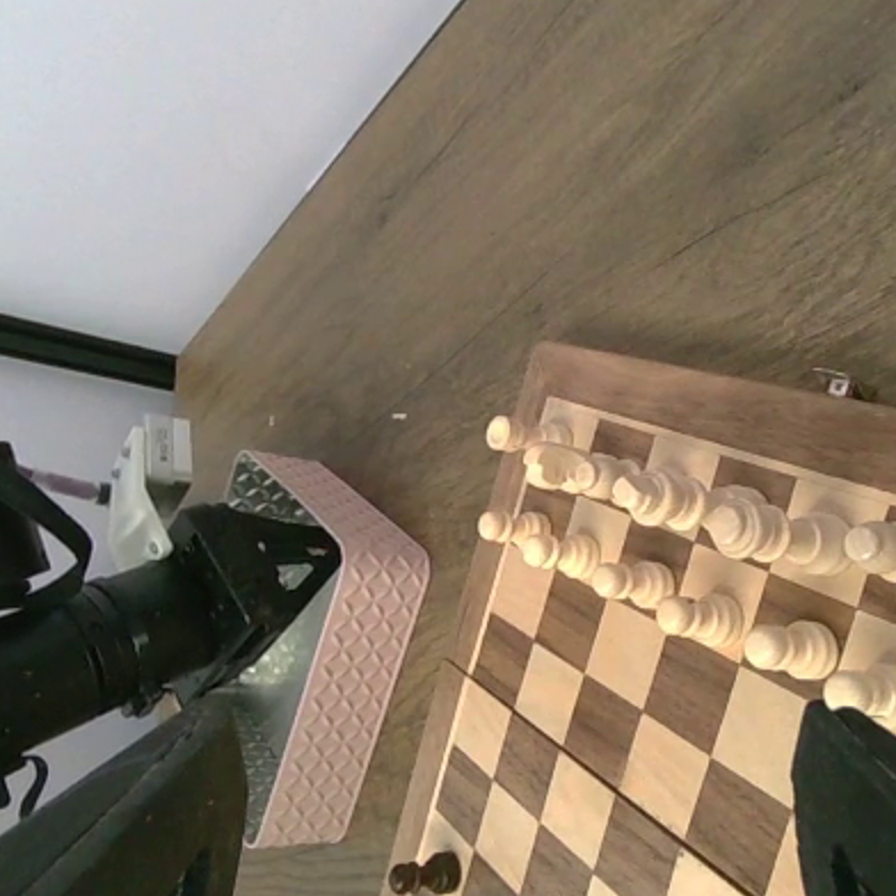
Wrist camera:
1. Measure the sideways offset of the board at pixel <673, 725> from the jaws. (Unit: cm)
5.1 cm right, roughly.
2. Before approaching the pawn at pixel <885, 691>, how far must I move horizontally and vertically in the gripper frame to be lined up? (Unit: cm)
Move the gripper 9.3 cm right and 7.9 cm down.
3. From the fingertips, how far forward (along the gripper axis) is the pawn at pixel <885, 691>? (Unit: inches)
I'd say 4.1 in.
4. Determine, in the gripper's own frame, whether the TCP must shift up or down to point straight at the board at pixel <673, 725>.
Move the gripper down.
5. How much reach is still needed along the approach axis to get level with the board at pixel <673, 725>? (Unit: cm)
About 14.9 cm along the axis.
